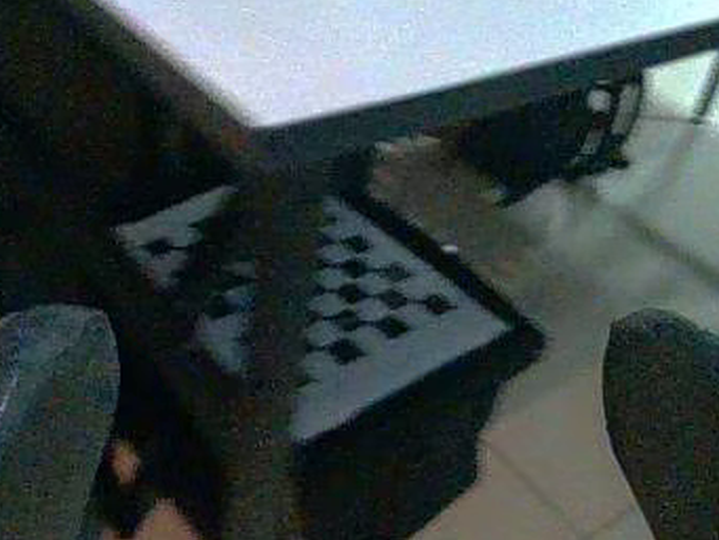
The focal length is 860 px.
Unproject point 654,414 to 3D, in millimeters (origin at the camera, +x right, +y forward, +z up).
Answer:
(32, 95, -16)

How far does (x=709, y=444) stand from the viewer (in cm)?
8.4

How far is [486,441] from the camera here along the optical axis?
107.9cm

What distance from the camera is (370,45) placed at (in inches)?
12.03

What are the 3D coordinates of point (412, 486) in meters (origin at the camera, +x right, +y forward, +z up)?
(0.054, 0.897, -0.226)

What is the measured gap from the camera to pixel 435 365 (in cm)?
85.3

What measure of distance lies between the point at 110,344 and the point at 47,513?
0.03 m

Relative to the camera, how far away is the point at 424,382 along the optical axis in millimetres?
845

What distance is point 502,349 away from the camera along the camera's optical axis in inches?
35.11

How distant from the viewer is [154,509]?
949mm

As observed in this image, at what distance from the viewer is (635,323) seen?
0.10 m

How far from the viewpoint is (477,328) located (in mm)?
899

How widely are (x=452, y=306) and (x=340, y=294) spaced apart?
120 millimetres

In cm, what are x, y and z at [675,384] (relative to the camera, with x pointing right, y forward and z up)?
(3.3, 9.1, -1.2)
